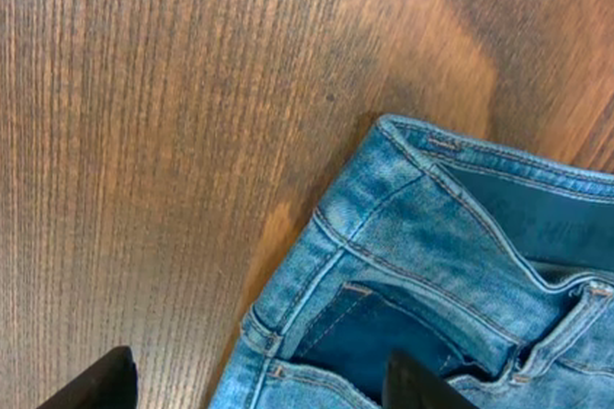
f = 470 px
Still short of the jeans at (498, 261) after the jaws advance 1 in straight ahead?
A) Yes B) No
A) Yes
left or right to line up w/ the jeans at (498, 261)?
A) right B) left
A) right
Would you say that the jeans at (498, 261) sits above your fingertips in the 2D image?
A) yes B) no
A) yes
